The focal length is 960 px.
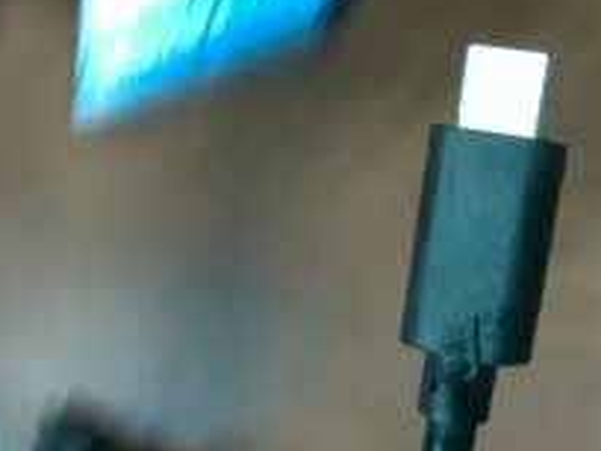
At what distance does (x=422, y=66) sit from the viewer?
0.438 meters

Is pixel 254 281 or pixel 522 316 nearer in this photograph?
pixel 522 316

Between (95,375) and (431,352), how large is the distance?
0.542 metres

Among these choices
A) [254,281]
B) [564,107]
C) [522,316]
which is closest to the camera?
[522,316]

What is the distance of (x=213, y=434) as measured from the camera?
0.524m

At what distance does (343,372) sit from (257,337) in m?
0.064

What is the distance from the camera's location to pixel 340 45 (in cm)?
47.8

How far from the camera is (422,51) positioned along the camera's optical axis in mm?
439

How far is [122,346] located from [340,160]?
0.204 meters

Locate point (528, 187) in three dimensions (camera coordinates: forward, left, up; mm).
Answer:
(89, -22, 4)

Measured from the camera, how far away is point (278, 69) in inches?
20.04

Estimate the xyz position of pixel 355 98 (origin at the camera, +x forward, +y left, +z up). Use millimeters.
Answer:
(468, -28, 60)

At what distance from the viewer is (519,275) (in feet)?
0.294

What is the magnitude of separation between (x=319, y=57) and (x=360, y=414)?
17.7 centimetres

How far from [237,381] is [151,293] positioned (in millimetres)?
91

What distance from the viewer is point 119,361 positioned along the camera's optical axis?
0.594 meters

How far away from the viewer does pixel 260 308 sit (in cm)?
50.3

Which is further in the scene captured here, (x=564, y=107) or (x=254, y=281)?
(x=254, y=281)

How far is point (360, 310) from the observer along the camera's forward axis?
1.484 ft

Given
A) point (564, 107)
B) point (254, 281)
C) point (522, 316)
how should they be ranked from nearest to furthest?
point (522, 316)
point (564, 107)
point (254, 281)

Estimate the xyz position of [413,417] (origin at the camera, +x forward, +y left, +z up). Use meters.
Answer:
(0.424, -0.052, -0.086)

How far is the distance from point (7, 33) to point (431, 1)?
0.386m
